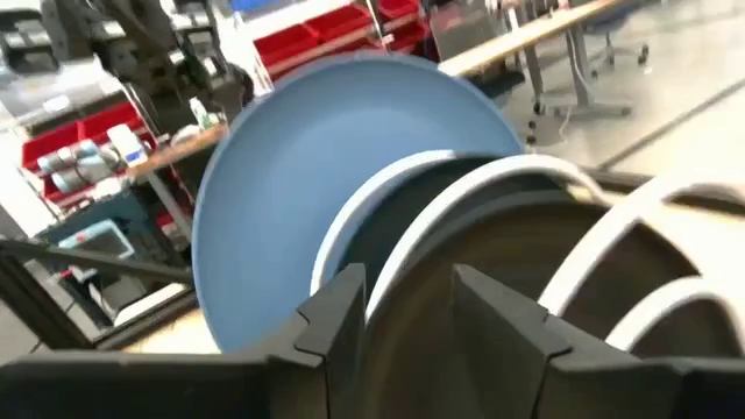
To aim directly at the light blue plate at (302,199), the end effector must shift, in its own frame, down.
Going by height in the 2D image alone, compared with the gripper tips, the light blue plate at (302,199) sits higher.
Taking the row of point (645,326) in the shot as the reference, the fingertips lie above it.
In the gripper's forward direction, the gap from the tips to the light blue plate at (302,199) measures 5.4 inches.
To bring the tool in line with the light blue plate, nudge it left.
